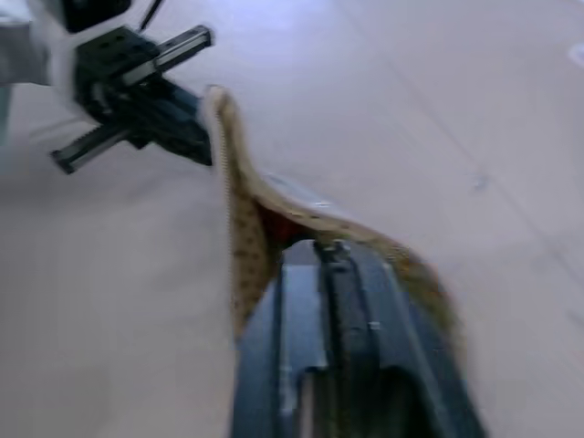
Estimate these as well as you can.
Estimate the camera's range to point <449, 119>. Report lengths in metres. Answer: 0.360 m.
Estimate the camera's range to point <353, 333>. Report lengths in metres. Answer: 0.063 m.
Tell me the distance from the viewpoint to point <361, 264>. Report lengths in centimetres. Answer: 7.5 cm.
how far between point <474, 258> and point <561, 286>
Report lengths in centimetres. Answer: 6.3 cm.
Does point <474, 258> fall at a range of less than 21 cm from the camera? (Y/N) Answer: N.
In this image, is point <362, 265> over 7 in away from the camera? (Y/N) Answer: N.
